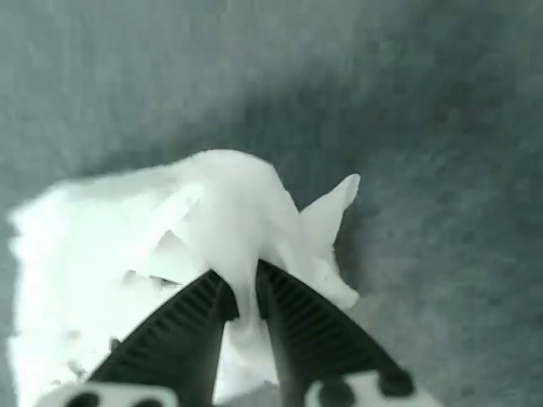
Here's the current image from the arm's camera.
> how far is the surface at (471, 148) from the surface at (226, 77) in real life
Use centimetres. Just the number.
14
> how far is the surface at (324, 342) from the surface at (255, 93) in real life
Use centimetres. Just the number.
16
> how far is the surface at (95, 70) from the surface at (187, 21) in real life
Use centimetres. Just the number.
7
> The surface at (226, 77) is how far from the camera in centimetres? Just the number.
22
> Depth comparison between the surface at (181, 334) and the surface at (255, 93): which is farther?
surface at (255, 93)
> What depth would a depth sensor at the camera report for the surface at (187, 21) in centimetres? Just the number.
23
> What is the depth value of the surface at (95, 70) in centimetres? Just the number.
24
